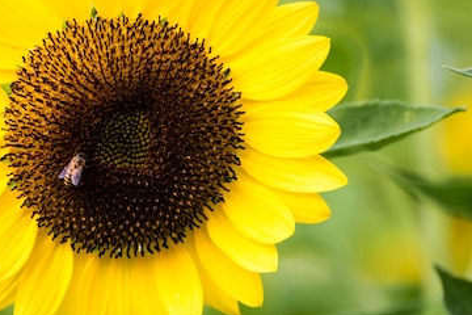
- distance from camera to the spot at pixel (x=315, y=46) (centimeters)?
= 53.2
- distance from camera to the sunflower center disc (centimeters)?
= 56.7
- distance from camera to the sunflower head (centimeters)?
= 56.7
